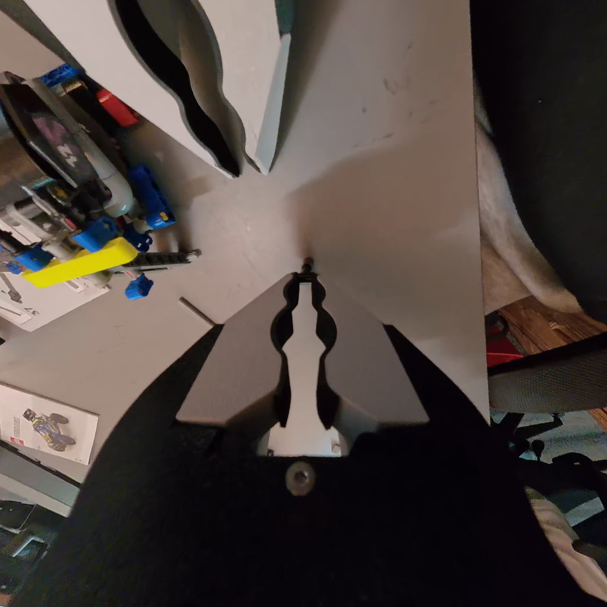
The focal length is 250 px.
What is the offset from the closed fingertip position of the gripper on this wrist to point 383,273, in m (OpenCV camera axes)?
(0.052, -0.005, 0.013)

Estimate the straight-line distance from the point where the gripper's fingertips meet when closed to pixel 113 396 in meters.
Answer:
0.251

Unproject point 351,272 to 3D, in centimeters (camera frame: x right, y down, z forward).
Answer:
(3.2, -2.0, 16.7)

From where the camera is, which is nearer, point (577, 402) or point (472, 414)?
point (472, 414)

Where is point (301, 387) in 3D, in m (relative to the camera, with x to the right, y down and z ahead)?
(-0.002, 0.077, 0.234)

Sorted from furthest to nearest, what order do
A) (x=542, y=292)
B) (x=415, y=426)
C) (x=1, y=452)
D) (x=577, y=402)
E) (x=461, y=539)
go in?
(x=1, y=452), (x=577, y=402), (x=542, y=292), (x=415, y=426), (x=461, y=539)

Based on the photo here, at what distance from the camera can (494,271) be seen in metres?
0.227

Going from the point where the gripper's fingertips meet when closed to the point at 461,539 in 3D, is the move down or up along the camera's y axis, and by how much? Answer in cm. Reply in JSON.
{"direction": "down", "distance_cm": 5.4}

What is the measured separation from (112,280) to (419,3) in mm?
226

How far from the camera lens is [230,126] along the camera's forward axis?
12.7 cm

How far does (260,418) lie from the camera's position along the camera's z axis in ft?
0.224

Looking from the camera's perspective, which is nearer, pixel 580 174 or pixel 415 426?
pixel 415 426

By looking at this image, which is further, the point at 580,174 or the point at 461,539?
the point at 580,174

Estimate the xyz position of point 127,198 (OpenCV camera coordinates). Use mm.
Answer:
(-80, -48, 116)

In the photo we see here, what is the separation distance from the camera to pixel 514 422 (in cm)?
113.8

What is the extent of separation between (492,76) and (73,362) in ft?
1.194

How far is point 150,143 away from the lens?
0.440ft

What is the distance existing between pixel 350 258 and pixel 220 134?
3.73 inches

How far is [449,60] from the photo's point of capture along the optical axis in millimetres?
108

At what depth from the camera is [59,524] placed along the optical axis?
1.611m

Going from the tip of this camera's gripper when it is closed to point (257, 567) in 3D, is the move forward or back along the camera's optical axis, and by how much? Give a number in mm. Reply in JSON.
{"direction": "back", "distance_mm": 113}

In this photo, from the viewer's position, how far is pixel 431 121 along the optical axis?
120 mm

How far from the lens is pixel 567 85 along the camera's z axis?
4.18 inches

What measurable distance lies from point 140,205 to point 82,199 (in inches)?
1.08

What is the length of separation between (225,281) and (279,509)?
15.0 cm

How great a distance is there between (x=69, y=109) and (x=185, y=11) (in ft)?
0.213

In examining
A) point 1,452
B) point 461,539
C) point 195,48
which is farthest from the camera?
point 1,452
